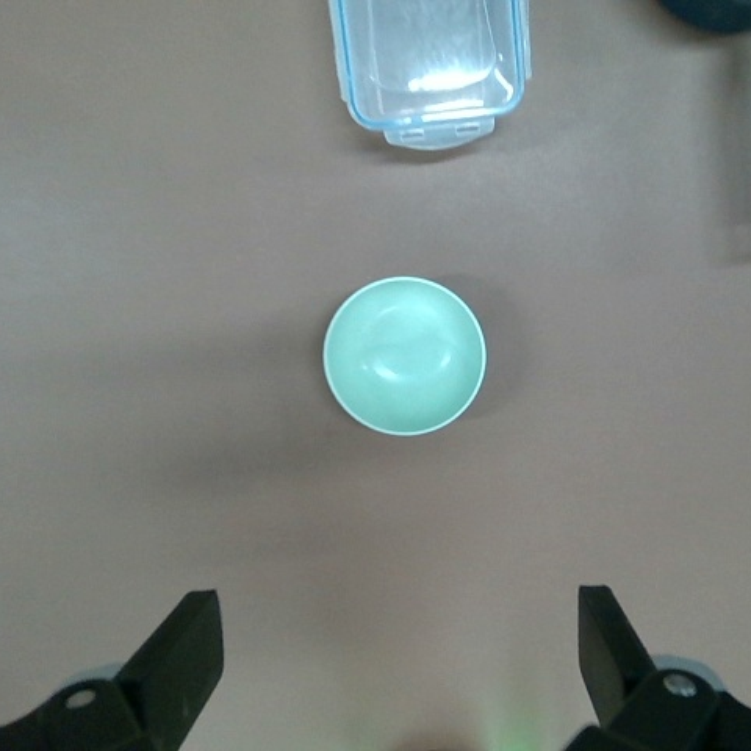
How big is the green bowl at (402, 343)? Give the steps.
True size ≈ 14.0 cm
Edge pixels: (324, 356), (485, 356)
Size in the image = 485 − 324 = 161 px
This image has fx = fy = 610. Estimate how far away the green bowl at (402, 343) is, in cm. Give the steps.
Distance = focal length × true size ÷ size in the image = 610 × 14.0 ÷ 161 = 53.0 cm
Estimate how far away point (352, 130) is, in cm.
50.6
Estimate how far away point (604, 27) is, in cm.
48.7
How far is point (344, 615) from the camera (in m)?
0.612
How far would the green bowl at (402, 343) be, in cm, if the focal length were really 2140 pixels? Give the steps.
Distance = focal length × true size ÷ size in the image = 2140 × 14.0 ÷ 161 = 186.1 cm
